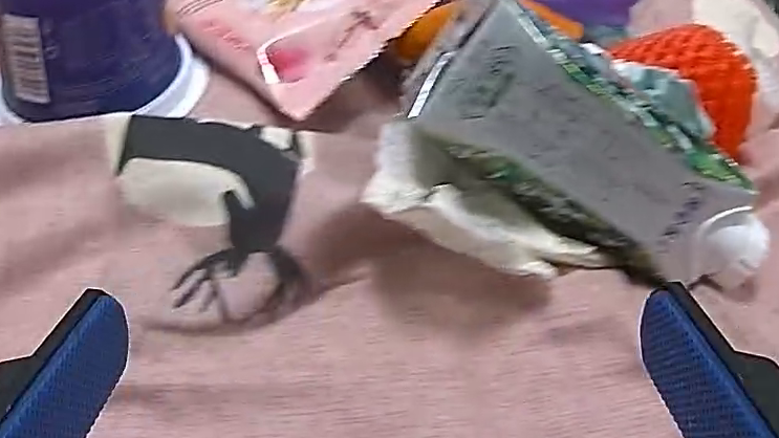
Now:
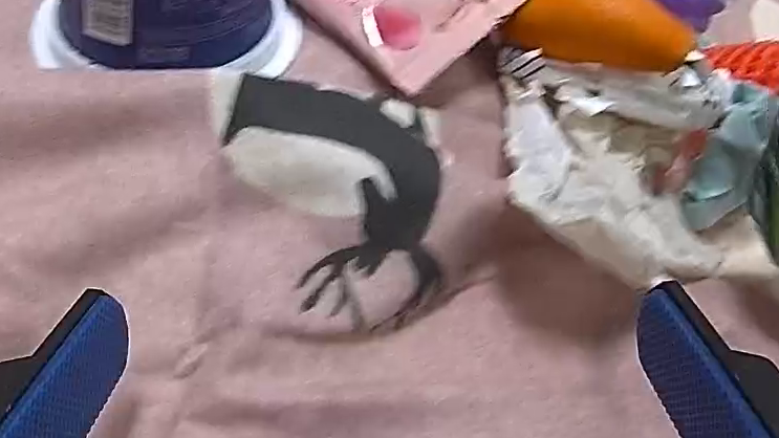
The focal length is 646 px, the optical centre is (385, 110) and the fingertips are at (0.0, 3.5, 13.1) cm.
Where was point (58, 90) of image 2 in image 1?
out of view
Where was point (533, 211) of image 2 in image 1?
[378, 208]
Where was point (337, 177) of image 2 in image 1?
[203, 193]
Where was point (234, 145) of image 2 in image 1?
[123, 174]
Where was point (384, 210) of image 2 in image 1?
[244, 218]
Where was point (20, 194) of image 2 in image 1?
out of view
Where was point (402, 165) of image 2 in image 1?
[259, 178]
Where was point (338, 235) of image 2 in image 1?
[208, 242]
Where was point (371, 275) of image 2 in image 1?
[236, 274]
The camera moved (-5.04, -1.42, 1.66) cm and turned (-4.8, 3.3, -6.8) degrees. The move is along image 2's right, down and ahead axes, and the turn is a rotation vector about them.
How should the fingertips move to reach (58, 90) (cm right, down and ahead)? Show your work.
Same point in image 1: out of view, so can't triangulate
Estimated depth ≈ 15.2 cm
Right of the camera ≈ -8.5 cm
Down from the camera ≈ -0.5 cm
Offset = (right, down, depth) - fingertips = (-8.5, -0.5, 15.2) - (0.0, 3.5, 13.1) = (-8.5, -4.0, 2.1) cm
Between the fingers? no
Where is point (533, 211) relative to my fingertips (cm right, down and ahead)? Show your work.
Same point in image 1: (378, 208)
Lens distortion: small
With the camera's turn undone = (378, 208) rotated by (4.8, -3.3, 6.8) degrees = (333, 150)
Shift in x = 333 - 533 = -200 px
Pixels from centre = 333 - 385 = -52 px
Depth = (focal length * move right - pixels from centre * move ahead) / shift = (646 * (-5.04) - (-52) * 1.66) / (-200) = (-3255.84 - (-86.32)) / (-200) = -3169.52 / (-200) = 15.8 cm
Right of the camera = (x - centre x) * depth / focal length = (533 - 385) * 15.8 / 646 = 3.6 cm
Down from the camera = (y - centre y) * depth / focal length = (211 - 110) * 15.8 / 646 = 2.5 cm
Offset = (right, down, depth) - fingertips = (3.6, 2.5, 15.8) - (0.0, 3.5, 13.1) = (3.6, -1.0, 2.7) cm
Between the fingers? no
